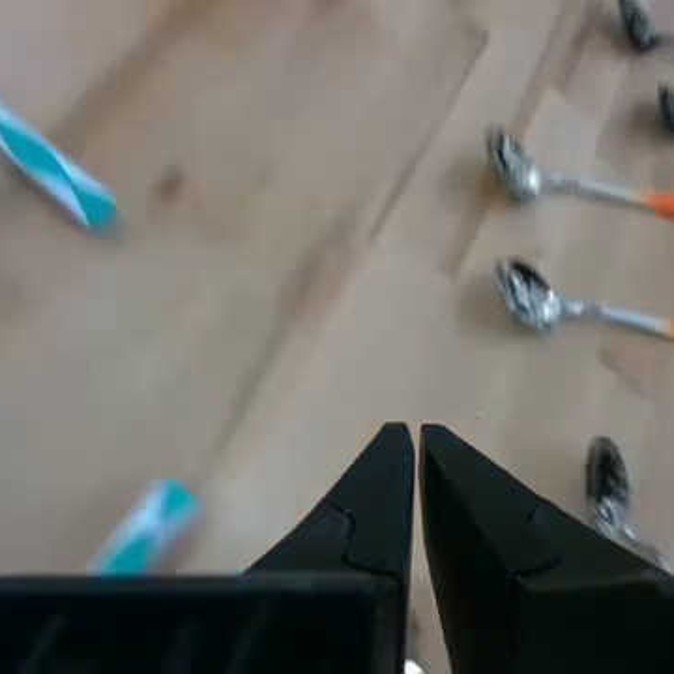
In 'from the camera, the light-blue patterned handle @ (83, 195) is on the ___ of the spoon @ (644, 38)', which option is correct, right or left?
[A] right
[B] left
[B] left
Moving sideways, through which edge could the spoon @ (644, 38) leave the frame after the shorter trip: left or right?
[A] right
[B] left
[A] right
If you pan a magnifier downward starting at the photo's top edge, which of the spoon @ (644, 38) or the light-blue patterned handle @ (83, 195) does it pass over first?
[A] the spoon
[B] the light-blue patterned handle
[A] the spoon
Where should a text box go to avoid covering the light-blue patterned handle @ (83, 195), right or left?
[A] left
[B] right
[B] right
